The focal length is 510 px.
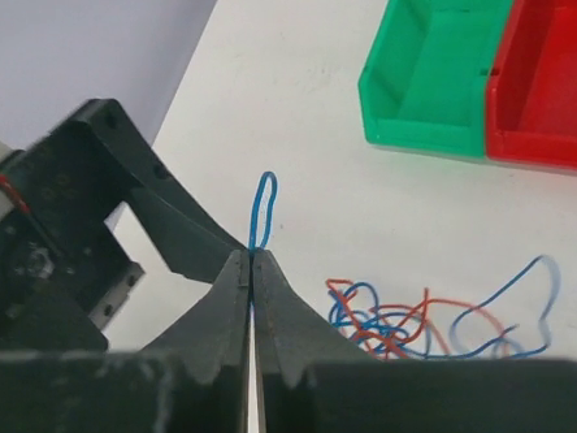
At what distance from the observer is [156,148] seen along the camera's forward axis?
77.0cm

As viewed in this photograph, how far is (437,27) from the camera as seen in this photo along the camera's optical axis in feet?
1.826

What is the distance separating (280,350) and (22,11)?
73.7cm

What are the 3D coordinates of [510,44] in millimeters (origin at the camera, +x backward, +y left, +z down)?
(-423, -182, -142)

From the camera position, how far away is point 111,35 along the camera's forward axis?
2.489 ft

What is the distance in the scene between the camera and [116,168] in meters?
0.233

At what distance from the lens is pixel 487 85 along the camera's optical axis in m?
0.423

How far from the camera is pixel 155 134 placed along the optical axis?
2.835 ft

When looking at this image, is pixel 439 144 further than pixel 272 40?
No

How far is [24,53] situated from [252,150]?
1.133 ft

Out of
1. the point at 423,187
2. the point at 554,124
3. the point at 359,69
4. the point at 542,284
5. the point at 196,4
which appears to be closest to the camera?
the point at 542,284

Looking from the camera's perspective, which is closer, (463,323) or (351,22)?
(463,323)

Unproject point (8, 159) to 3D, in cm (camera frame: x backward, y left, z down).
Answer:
(-21.0, 12.1, -2.5)

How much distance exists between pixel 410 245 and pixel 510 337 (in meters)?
0.119

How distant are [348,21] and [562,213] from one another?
34.9 centimetres

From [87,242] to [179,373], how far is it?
217 mm

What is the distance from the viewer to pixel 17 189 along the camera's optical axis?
207mm

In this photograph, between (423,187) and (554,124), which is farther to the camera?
(423,187)

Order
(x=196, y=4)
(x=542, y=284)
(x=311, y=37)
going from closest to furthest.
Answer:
(x=542, y=284)
(x=311, y=37)
(x=196, y=4)

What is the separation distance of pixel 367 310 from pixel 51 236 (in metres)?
0.345

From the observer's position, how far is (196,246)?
0.815 feet

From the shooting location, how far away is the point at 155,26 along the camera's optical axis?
2.671 feet

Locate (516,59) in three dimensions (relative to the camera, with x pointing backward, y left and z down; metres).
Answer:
(-0.440, -0.195, -0.135)
